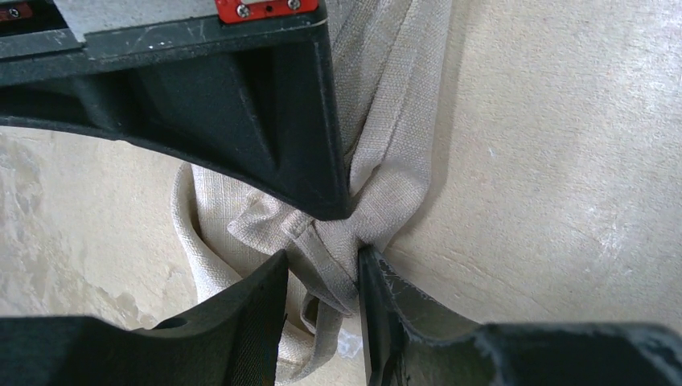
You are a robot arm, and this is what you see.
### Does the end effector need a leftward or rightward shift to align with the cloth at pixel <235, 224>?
left

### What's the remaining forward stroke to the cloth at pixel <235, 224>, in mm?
8 millimetres

